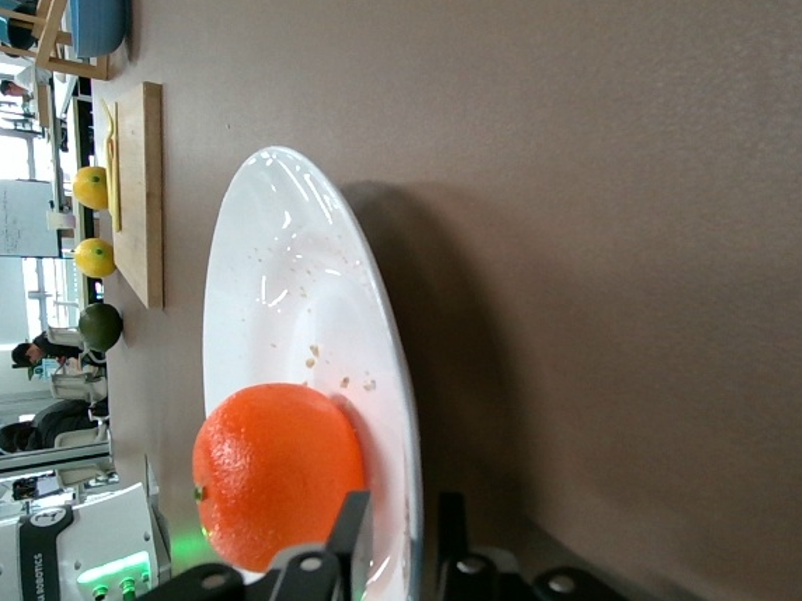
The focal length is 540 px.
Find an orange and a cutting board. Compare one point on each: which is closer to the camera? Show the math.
Orange: at (276, 458), depth ≈ 19.1 cm
Cutting board: at (139, 108), depth ≈ 56.9 cm
Compare the depths: 19.1 < 56.9
Closer to the camera: orange
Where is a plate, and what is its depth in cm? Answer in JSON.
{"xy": [295, 299], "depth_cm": 26.0}
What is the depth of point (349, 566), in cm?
12.9
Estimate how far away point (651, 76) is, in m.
0.119
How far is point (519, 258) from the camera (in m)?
0.154
